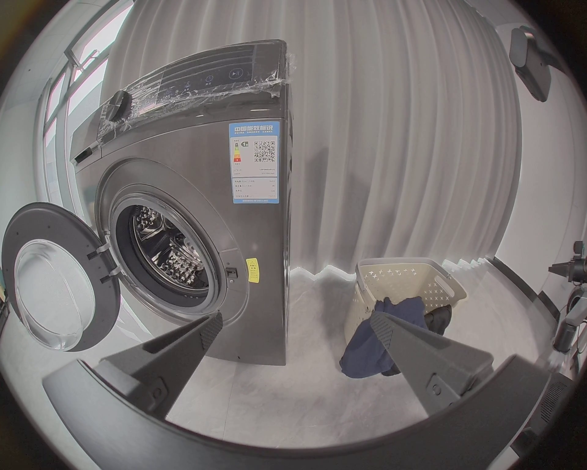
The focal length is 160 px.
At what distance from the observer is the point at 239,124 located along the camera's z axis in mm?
174

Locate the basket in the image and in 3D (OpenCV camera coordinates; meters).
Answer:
(403, 282), at (0.476, 0.210, 0.589)

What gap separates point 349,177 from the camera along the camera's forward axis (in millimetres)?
785

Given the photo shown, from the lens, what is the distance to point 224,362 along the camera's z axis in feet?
1.595

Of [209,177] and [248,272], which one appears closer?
[209,177]

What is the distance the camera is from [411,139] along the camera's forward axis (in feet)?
1.977

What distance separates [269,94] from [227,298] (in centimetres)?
37.6

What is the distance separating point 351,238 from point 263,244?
0.746m

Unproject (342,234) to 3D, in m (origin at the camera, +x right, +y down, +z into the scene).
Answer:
(0.293, 0.003, 0.924)

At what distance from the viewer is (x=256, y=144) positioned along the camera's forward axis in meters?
0.187

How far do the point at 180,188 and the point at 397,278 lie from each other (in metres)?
0.763

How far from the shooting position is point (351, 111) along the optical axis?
64.4 cm

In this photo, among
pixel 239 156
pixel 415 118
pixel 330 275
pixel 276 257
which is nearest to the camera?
pixel 239 156

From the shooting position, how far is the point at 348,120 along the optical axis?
2.179 feet

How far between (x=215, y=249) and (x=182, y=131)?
20.1 cm

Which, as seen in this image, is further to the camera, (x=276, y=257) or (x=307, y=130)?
(x=307, y=130)

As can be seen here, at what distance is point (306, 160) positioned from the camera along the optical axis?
74.7 centimetres

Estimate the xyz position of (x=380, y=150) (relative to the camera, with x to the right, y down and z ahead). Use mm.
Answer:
(416, -400, 643)
